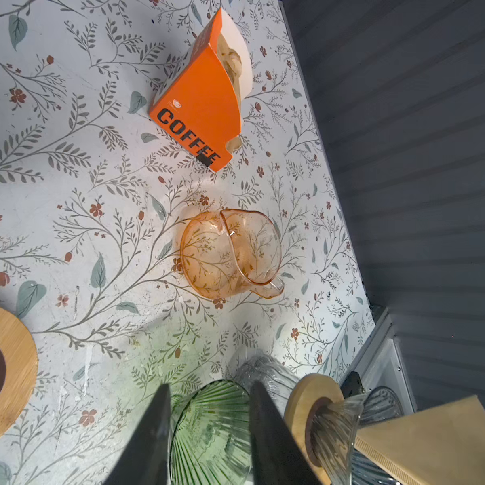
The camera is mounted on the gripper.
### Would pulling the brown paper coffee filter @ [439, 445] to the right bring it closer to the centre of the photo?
no

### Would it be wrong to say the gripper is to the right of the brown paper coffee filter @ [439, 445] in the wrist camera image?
yes

